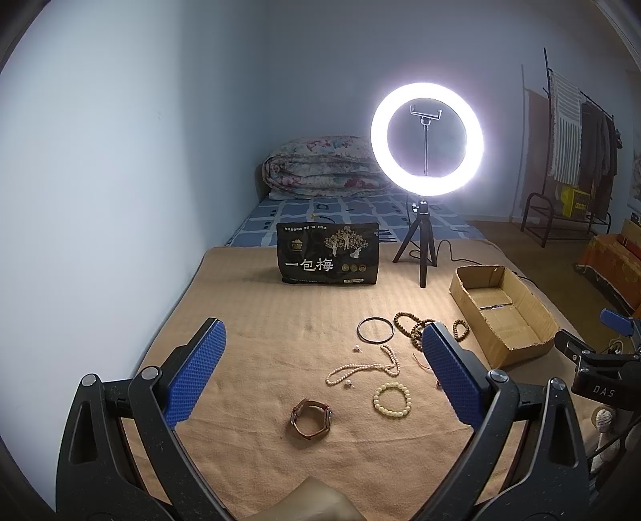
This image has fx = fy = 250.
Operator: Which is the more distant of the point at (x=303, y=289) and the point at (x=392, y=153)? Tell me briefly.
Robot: The point at (x=303, y=289), by depth.
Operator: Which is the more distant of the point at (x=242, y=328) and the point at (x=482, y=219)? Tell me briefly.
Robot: The point at (x=482, y=219), by depth.
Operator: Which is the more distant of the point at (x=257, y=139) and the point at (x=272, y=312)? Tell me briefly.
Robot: The point at (x=257, y=139), by depth.
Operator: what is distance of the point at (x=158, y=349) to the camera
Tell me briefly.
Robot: That's 382 millimetres.
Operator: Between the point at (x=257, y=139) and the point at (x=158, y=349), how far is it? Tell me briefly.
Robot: approx 1164 millimetres
